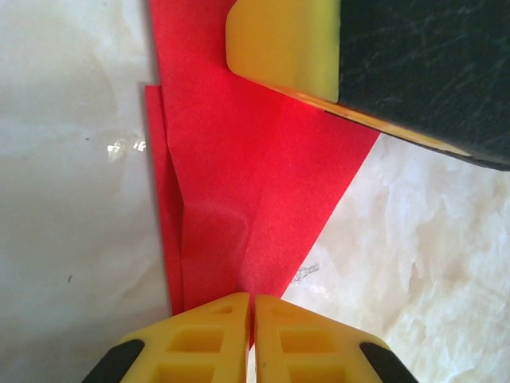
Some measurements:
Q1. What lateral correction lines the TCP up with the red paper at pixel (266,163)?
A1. 0.4 centimeters to the right, approximately.

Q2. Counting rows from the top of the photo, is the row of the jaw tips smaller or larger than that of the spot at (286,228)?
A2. The row number is larger for the jaw tips.

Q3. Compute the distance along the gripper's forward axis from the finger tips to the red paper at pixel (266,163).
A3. 2.0 centimeters.

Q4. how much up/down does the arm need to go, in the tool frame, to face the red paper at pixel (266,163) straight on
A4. You need 3.9 centimeters up.

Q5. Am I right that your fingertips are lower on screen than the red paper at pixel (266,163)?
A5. Yes.

